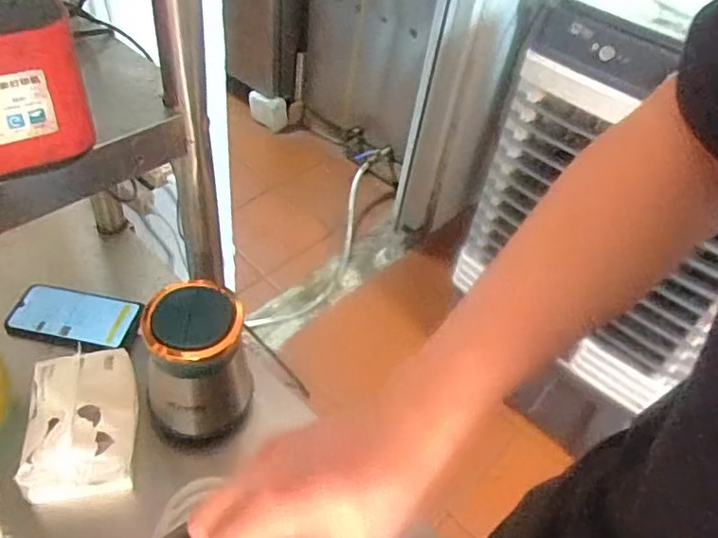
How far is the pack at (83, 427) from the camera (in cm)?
53.8
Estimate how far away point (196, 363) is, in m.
0.512
